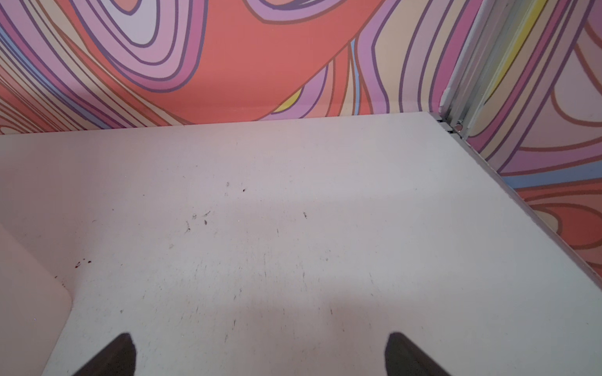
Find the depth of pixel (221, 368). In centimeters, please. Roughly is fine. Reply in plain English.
In camera coordinates, pixel (221, 368) has a depth of 16 centimeters.
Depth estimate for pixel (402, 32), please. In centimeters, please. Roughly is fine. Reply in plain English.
Pixel (402, 32) lies at roughly 39 centimeters from the camera.
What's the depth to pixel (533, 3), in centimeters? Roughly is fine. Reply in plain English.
Looking through the camera, pixel (533, 3) is about 34 centimeters away.
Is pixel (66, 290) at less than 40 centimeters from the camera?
yes
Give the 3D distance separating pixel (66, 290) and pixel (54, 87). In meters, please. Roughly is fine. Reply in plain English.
Pixel (54, 87) lies at a distance from pixel (66, 290) of about 0.34 meters.
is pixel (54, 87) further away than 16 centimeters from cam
yes
